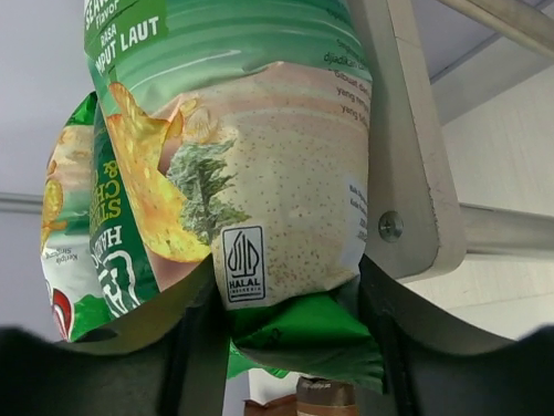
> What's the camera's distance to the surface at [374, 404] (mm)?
About 85 mm.
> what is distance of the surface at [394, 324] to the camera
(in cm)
About 8.0 cm.
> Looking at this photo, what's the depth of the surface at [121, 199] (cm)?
About 26.6 cm.
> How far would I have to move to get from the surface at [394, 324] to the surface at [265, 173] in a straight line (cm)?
About 4.9 cm.
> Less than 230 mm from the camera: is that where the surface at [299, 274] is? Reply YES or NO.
YES.
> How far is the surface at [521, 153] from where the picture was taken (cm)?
About 40.1 cm.
